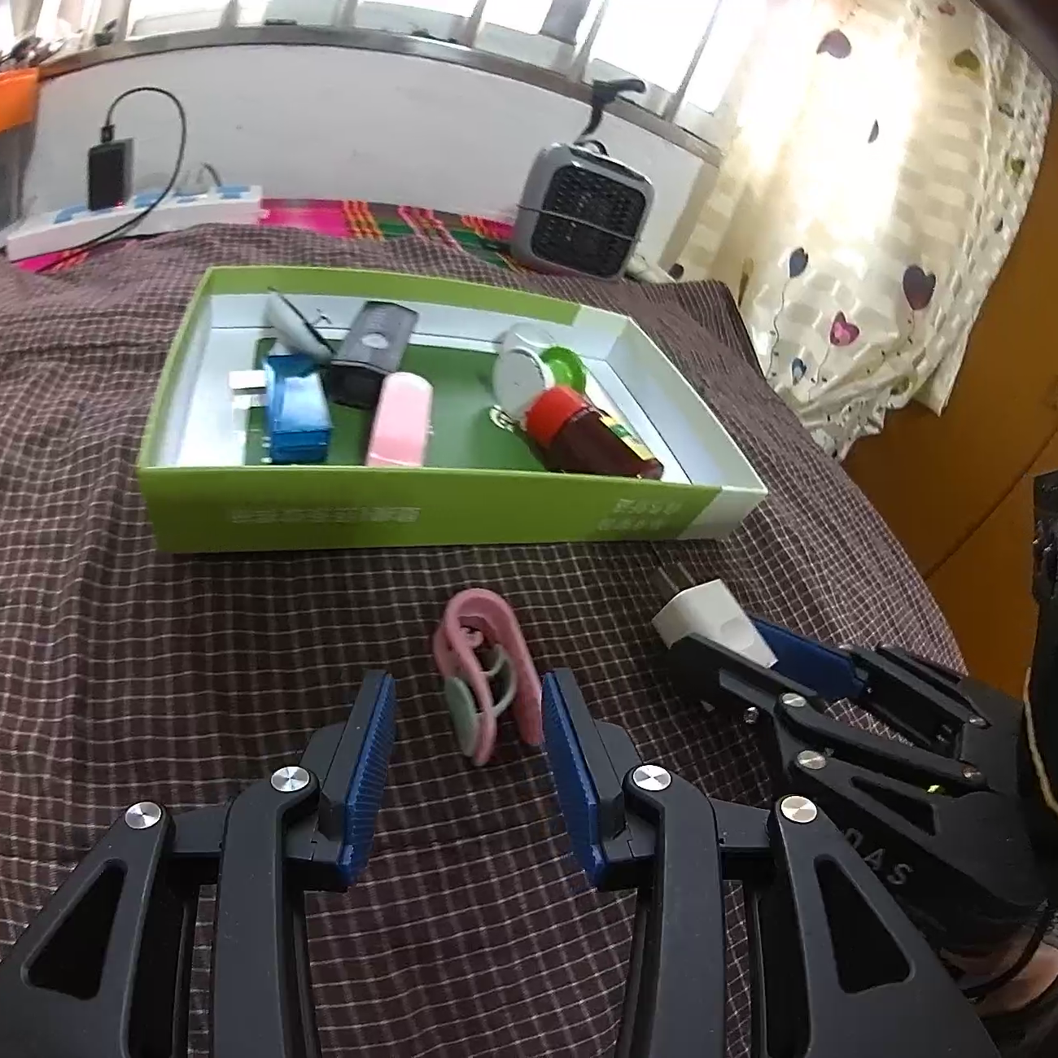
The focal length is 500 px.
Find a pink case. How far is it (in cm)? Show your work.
Pixel: (400, 427)
Edges: (374, 416), (430, 426)
Apparent size = sqrt((430 - 374)^2 + (426 - 416)^2) = 57 px
True size: about 1.9 cm
Depth = focal length * true size / apparent size = 500 * 1.9 / 57 = 16.7 cm
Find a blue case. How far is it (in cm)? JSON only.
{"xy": [296, 409], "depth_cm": 16.5}
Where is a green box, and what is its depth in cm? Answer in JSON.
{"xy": [482, 487], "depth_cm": 14.4}
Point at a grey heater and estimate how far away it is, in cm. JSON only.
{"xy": [581, 215], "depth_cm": 36.3}
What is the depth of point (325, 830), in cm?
6.9
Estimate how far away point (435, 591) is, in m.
0.160
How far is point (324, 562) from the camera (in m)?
0.155
